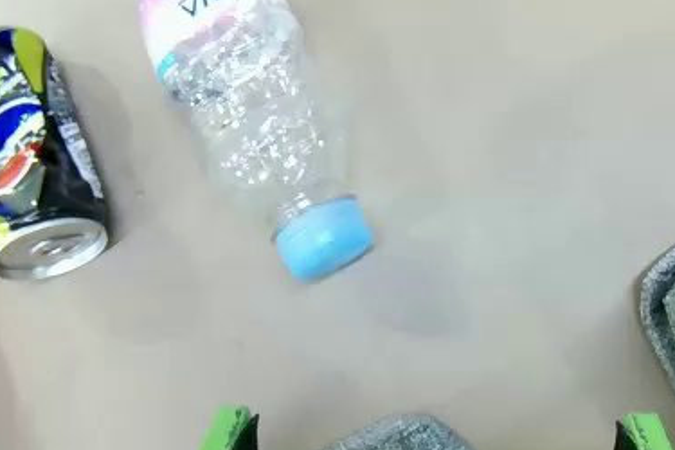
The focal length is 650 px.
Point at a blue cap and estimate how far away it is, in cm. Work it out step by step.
Position in the image: (330, 236)
Endpoints: (284, 258), (364, 218)
Apparent span = √((364 − 284)² + (258 − 218)²) = 89 px
Real span ≈ 3.1 cm
Distance = focal length × real span / apparent span = 650 × 3.1 / 89 = 22.6 cm
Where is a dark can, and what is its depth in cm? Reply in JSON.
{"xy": [38, 215], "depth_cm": 22.5}
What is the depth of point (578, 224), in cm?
23.5
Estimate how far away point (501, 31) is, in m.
0.245
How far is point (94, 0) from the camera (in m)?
0.274
